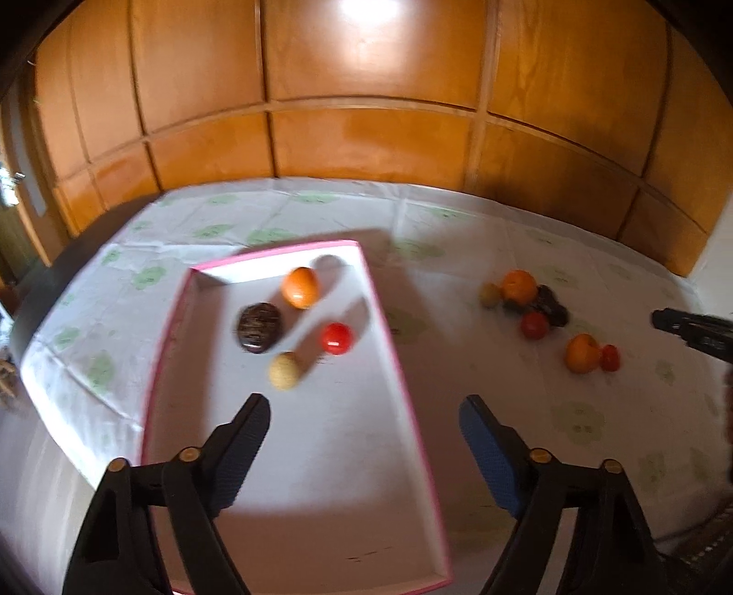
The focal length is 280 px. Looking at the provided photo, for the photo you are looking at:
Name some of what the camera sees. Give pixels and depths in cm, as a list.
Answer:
- red tomato (337, 339): 21.0 cm
- pale yellow ball (284, 371): 18.9 cm
- dark brown fruit (259, 327): 21.2 cm
- pink-rimmed white tray (336, 427): 18.4 cm

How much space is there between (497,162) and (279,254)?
0.409m

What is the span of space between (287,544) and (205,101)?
0.699 meters

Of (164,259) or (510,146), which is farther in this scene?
(510,146)

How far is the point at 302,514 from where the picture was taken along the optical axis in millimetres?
143

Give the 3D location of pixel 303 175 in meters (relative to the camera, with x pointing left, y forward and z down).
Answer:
(0.122, 0.501, -0.286)

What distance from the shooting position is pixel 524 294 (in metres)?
0.247

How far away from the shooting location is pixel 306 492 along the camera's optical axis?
0.153m

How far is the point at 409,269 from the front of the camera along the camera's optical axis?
0.987ft

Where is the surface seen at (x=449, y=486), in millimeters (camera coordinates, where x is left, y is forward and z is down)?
(-57, 157, 112)

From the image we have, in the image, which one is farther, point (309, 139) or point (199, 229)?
point (309, 139)

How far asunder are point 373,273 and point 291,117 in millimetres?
374

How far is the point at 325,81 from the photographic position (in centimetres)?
35.0

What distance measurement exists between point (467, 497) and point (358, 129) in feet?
1.739

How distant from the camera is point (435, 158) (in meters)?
0.431

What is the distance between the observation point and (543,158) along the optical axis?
0.367 m

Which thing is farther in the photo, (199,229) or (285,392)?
(199,229)

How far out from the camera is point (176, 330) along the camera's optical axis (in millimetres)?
217
